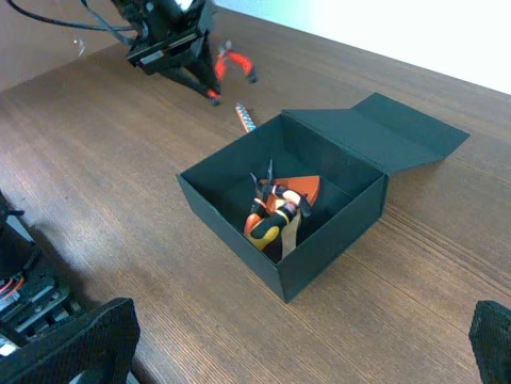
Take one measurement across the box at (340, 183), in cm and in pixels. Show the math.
True size ≈ 21.5 cm
Edges: (278, 115), (375, 221)
Size in pixels = √((375 - 278)² + (221 - 115)²) = 144 px
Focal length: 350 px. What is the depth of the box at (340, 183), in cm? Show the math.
Distance = focal length · true size / size in pixels = 350 · 21.5 / 144 = 52.3 cm
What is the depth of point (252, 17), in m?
1.001
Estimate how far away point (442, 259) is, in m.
0.431
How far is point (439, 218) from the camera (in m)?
0.473
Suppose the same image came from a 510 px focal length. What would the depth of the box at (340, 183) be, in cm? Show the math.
Distance = focal length · true size / size in pixels = 510 · 21.5 / 144 = 76.1 cm
